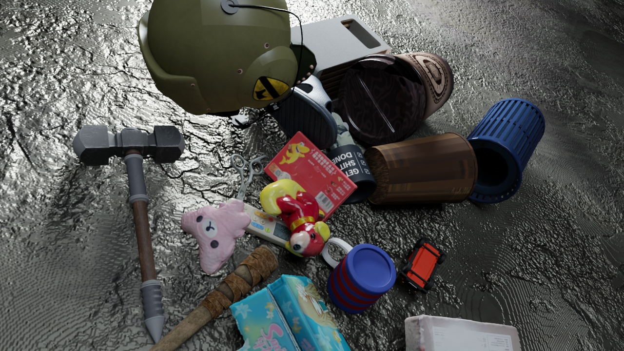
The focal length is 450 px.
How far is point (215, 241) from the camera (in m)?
0.59
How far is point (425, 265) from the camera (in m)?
0.69
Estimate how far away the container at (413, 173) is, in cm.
79.9
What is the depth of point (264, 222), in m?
0.66
